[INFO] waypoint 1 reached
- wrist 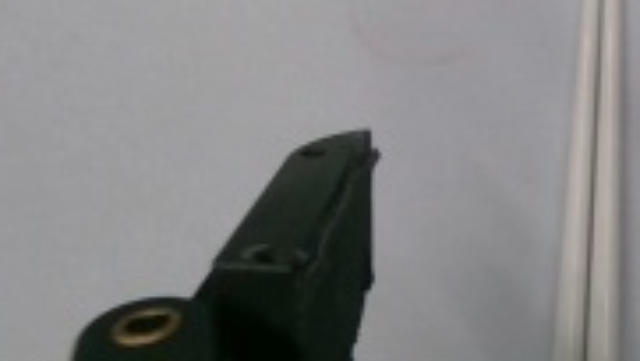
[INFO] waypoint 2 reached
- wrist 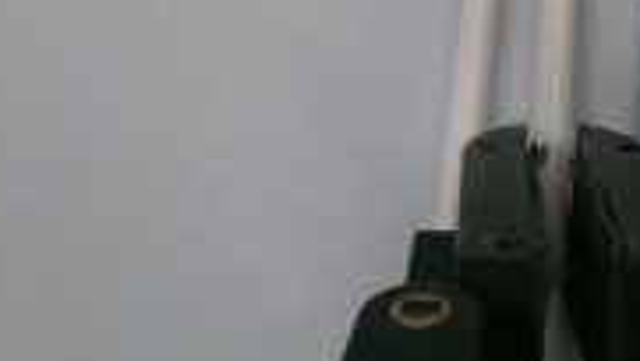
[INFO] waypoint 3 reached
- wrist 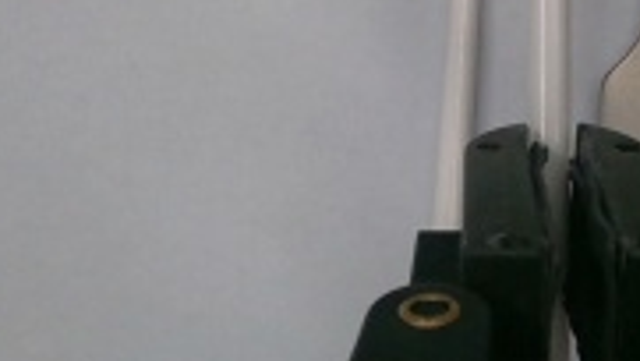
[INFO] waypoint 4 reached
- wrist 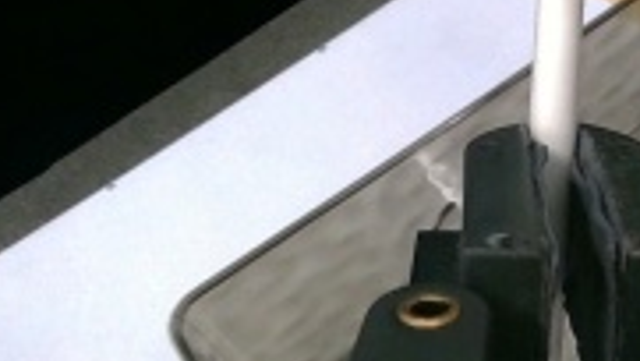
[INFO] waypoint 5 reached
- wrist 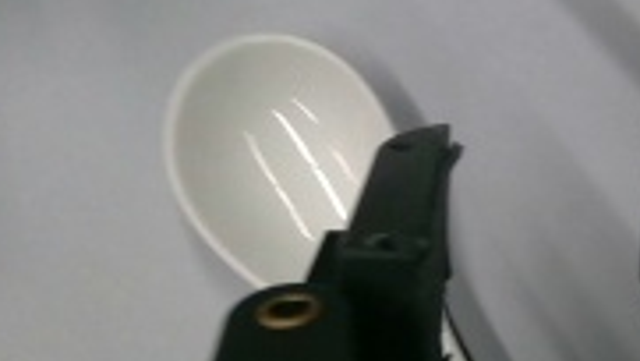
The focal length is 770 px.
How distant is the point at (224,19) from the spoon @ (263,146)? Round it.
roughly 4 centimetres
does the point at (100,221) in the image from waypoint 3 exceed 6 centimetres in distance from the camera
yes
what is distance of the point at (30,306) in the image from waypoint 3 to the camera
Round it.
roughly 15 centimetres
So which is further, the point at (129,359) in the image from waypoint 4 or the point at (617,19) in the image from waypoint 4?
the point at (129,359) in the image from waypoint 4
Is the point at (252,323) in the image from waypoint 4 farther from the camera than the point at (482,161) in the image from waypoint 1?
yes
